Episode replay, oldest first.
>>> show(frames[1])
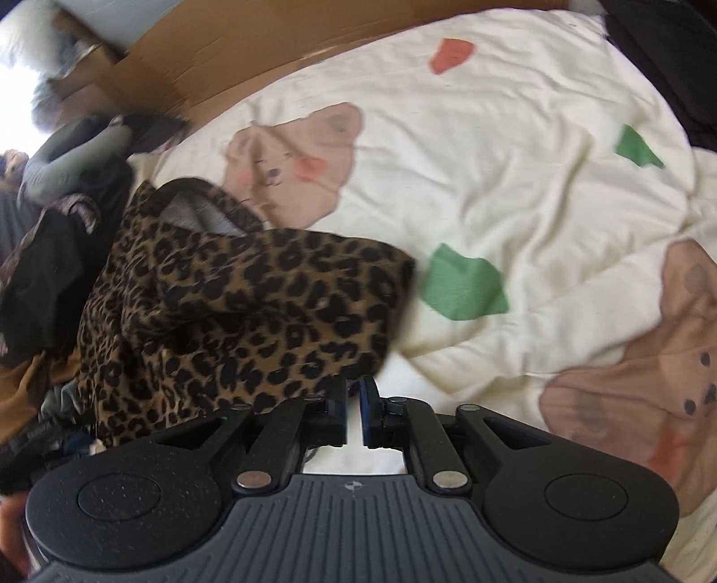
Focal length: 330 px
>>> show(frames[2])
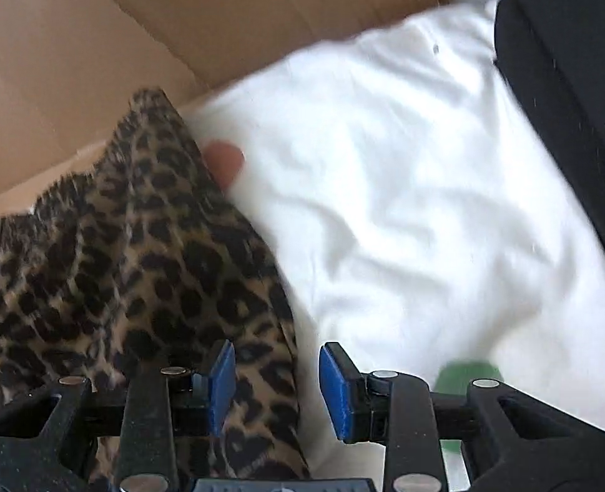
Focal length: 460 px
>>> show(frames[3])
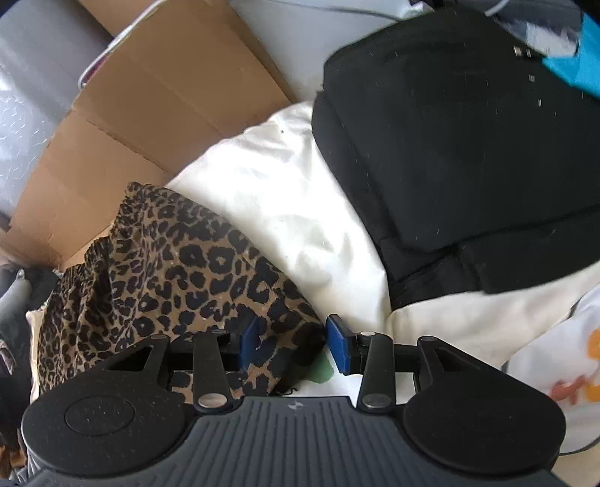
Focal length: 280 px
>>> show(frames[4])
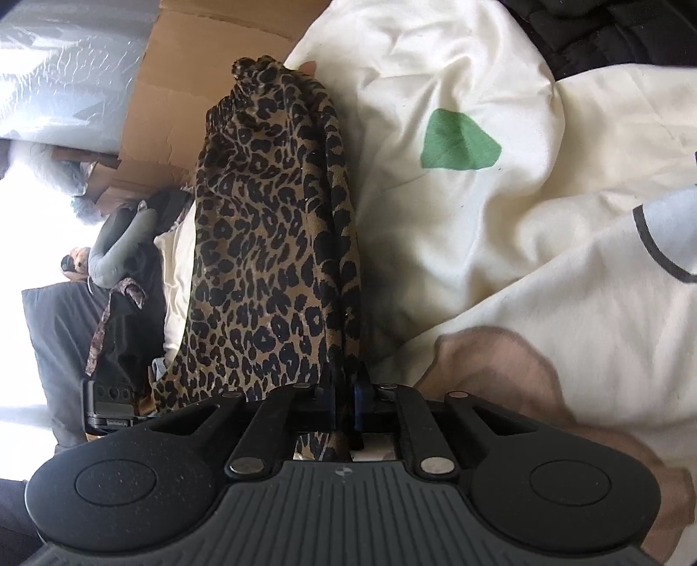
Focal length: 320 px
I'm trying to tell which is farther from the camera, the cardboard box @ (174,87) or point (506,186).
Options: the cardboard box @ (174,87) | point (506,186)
the cardboard box @ (174,87)
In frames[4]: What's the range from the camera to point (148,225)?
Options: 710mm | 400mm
710mm
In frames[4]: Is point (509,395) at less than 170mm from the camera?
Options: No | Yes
Yes
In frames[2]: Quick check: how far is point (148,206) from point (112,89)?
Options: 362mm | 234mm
234mm
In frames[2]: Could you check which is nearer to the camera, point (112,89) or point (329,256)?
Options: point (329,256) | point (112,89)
point (329,256)
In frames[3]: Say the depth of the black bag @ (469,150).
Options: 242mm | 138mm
138mm
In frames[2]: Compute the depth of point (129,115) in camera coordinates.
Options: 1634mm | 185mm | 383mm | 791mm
383mm
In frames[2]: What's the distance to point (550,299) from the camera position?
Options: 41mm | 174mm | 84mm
174mm
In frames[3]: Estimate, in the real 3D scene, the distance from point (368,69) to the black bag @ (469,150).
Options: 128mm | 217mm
128mm
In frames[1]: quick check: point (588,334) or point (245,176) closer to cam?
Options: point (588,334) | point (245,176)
point (588,334)
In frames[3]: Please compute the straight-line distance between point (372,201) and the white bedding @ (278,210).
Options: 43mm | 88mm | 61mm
88mm
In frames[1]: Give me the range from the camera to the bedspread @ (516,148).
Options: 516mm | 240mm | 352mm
240mm
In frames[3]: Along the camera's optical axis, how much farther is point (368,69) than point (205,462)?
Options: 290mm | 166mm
166mm
